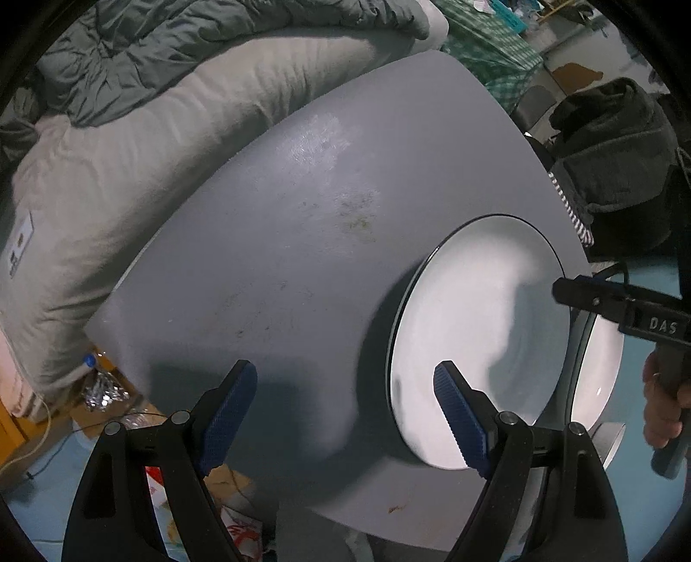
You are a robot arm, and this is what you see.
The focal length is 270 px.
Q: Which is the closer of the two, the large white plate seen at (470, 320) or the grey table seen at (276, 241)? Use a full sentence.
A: From the camera's viewpoint, the closer of the large white plate seen at (470, 320) and the grey table seen at (276, 241) is the grey table.
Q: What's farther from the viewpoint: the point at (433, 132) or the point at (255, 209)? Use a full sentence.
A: Checking the point at (433, 132) against the point at (255, 209), the farther from the camera turns out to be the point at (433, 132).
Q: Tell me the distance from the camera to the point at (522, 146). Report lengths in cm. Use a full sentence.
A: The range from the camera to the point at (522, 146) is 17.9 cm.
